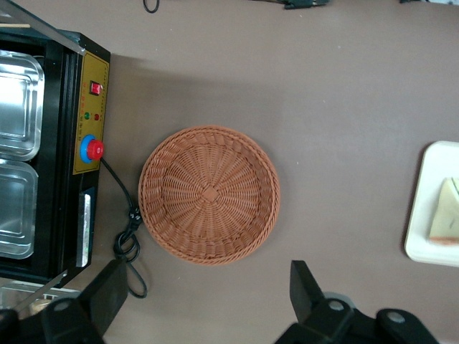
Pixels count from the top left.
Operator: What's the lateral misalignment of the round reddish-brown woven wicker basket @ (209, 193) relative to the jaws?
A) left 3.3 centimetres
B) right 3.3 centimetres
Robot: A
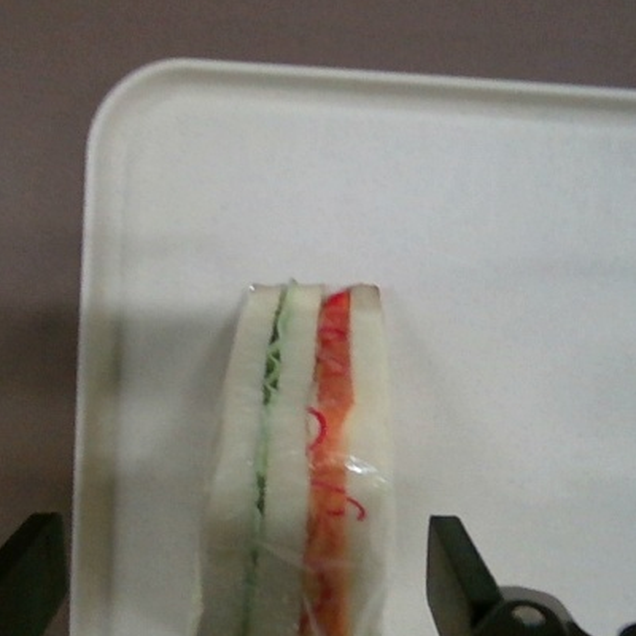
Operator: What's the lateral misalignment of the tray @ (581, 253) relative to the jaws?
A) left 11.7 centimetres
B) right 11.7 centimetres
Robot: B
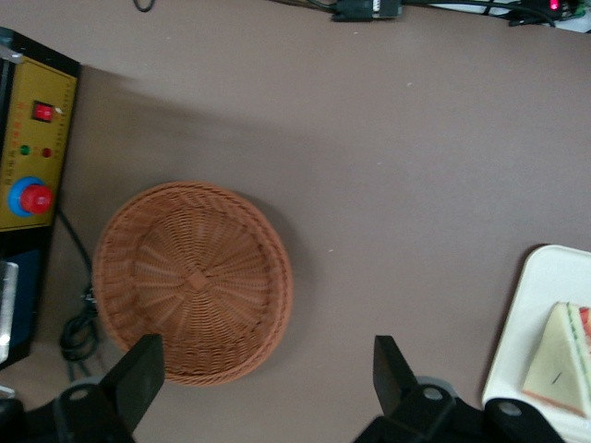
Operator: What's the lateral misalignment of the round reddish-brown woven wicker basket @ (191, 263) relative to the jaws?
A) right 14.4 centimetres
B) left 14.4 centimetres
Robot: B
